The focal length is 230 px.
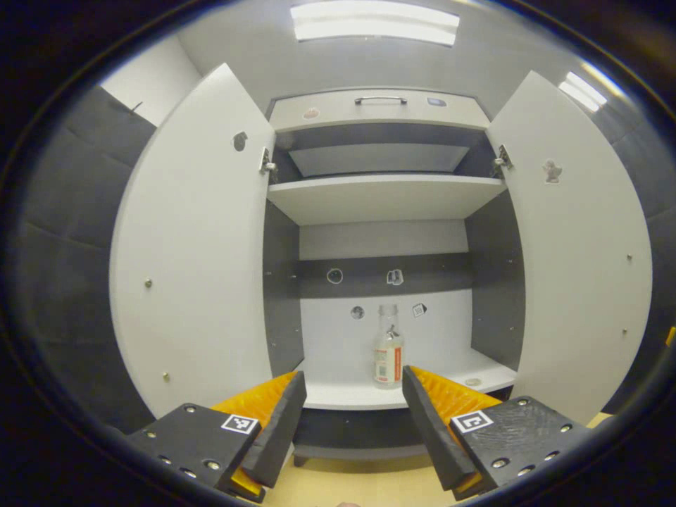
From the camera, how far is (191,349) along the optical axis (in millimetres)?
190

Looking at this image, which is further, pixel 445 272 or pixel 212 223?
pixel 445 272

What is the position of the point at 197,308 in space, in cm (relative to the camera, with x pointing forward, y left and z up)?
(21.7, 16.4, -7.1)

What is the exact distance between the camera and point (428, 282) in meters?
0.605

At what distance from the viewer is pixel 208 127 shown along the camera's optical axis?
8.48 inches

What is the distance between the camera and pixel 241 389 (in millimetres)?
255

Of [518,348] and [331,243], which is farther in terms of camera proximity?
[331,243]

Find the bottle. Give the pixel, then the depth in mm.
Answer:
(388, 348), 402 mm

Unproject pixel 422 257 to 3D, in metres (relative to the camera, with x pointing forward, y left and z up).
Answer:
(0.619, -0.245, -0.012)

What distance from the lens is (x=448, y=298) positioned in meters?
0.590

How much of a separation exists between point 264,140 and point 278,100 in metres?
0.253

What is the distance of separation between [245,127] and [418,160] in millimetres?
468

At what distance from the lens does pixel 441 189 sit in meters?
0.416

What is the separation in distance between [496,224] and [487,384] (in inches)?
16.09

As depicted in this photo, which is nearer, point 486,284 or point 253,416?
point 253,416

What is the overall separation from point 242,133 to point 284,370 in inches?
21.66

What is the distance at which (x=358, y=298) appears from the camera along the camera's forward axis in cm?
62.3

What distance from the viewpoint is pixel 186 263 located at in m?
0.208
